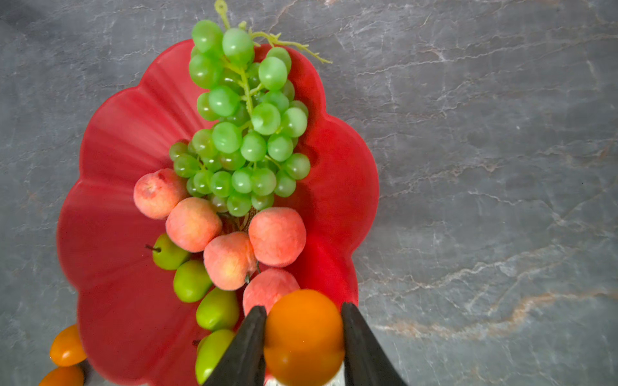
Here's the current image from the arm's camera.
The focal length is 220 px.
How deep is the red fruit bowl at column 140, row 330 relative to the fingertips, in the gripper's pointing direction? 43 mm
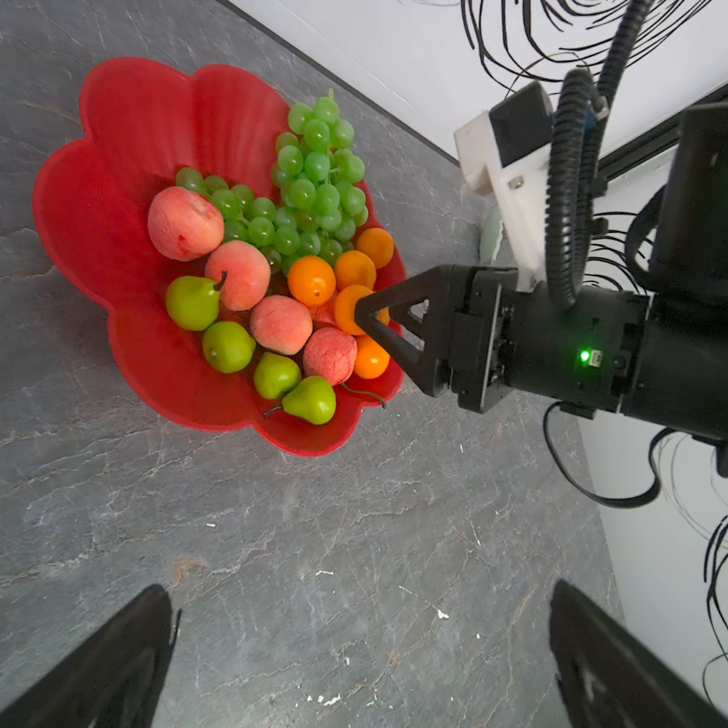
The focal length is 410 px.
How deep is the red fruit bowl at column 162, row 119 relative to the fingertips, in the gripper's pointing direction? 231 mm
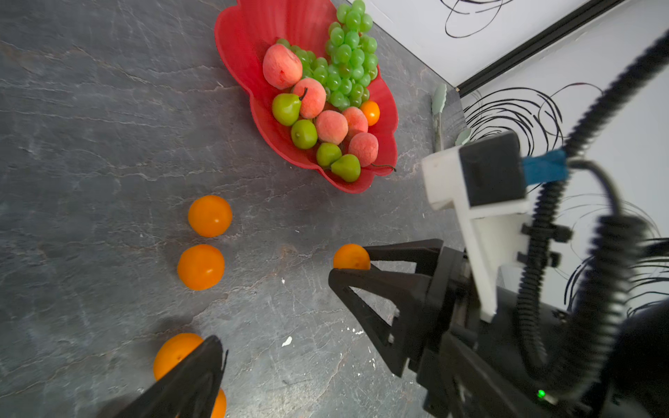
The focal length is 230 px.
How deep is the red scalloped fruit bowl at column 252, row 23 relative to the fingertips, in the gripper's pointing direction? 241 mm
